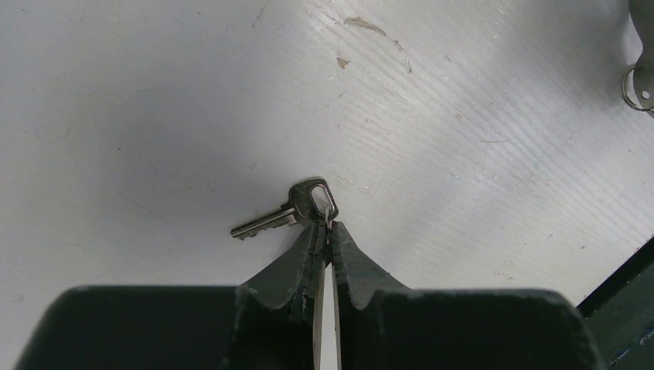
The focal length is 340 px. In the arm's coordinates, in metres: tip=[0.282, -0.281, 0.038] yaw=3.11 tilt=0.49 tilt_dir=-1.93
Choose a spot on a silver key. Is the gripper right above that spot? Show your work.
Silver key: at (301, 211)
Going straight down, the gripper lands at: (322, 211)
Offset right in the image ≈ -0.010 m
Offset up in the image ≈ 0.002 m
Image right, in the arm's axes = (cos(yaw), sin(yaw)) = (cos(3.11), sin(3.11)) = (-1.000, 0.032)
Image up, in the arm's axes = (-sin(yaw), cos(yaw)) = (-0.032, -1.000)
Move = offset right · image right + offset up · image up = -0.010 · (-1.000, 0.032) + 0.002 · (-0.032, -1.000) = (0.010, -0.002) m
Target = tip + move = (0.282, -0.281) + (0.010, -0.002) = (0.292, -0.283) m
Distance to move = √(0.010² + (-0.002)²) = 0.010 m
Lined up (within 0.02 m)? 0.010 < 0.02, so yes
